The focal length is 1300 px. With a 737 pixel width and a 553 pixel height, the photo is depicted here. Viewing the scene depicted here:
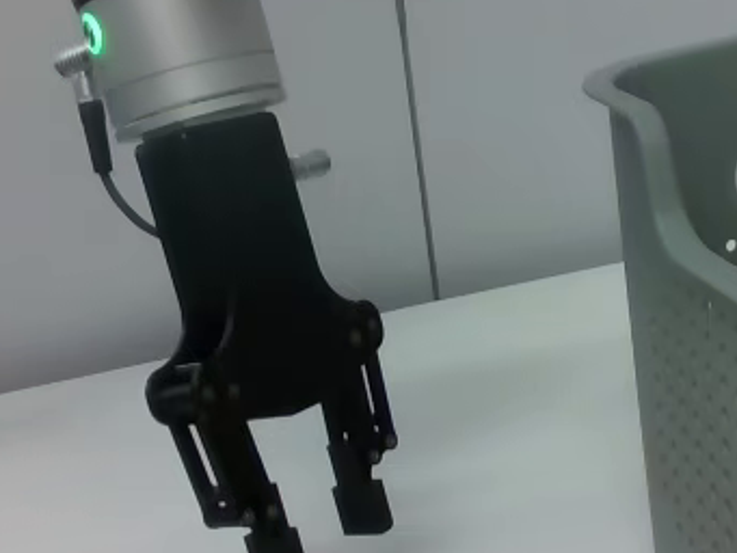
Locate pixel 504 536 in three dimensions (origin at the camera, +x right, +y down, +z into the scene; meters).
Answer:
(0.056, 0.107, 0.537)

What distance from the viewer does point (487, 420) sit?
636mm

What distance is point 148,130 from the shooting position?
15.58 inches

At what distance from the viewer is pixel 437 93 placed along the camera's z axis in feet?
2.51

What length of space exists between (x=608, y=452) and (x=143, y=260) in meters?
0.32

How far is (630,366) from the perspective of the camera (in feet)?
2.19

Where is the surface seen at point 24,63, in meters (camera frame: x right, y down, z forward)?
(-0.187, -0.116, 0.724)

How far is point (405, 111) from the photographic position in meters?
0.77

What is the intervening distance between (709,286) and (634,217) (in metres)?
0.07

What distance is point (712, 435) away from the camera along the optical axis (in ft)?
1.28

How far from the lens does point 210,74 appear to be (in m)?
0.39

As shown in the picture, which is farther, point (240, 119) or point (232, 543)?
point (232, 543)

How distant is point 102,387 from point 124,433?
0.07 metres

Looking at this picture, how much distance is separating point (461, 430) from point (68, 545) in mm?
188

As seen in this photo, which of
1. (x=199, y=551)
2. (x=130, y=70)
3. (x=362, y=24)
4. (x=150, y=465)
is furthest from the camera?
(x=362, y=24)

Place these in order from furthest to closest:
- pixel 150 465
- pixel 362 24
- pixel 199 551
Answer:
pixel 362 24, pixel 150 465, pixel 199 551

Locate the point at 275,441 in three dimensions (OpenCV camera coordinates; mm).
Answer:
(-46, 82, 647)

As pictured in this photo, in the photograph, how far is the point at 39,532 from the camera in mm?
597

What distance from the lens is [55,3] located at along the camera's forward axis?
2.342 ft

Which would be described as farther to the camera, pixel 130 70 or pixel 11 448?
pixel 11 448

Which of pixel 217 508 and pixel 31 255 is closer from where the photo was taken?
pixel 217 508

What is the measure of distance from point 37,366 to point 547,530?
37.0 centimetres

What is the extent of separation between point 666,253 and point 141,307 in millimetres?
468
